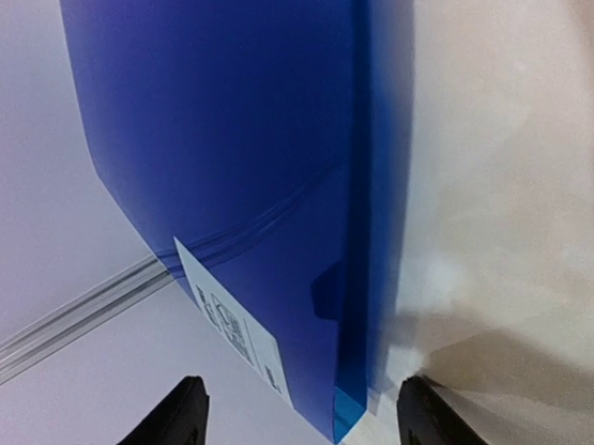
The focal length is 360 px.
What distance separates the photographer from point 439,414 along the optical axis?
0.235 ft

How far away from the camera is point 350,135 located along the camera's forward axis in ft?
0.219

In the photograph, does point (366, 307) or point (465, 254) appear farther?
point (366, 307)

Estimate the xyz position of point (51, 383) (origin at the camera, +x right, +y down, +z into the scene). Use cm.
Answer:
(-26.8, 17.9, 31.2)

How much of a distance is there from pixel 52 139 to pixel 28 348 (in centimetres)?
24.5

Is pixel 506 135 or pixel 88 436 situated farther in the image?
pixel 88 436

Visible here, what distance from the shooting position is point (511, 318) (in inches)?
2.45

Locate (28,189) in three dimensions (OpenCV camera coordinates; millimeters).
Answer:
(-272, -30, 300)

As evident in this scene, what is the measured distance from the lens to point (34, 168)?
0.298 metres

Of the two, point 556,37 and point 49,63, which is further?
point 49,63

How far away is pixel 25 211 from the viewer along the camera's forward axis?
11.98 inches

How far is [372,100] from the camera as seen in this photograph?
6.2 centimetres

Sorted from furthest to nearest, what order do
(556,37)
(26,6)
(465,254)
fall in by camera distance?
(26,6) → (465,254) → (556,37)

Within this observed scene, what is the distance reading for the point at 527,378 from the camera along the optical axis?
6.5cm

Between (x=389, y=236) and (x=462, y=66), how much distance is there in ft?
0.134

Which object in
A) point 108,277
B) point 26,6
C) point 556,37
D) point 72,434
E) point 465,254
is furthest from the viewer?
point 108,277

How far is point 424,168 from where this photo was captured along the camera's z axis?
6.3 cm

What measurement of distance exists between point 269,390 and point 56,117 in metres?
0.328

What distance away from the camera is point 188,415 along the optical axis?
0.080 m

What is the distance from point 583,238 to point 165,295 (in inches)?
16.89

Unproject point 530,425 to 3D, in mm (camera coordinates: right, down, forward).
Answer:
(58, 52, 69)

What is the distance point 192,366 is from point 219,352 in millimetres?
31

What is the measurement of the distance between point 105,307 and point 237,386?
0.198 meters
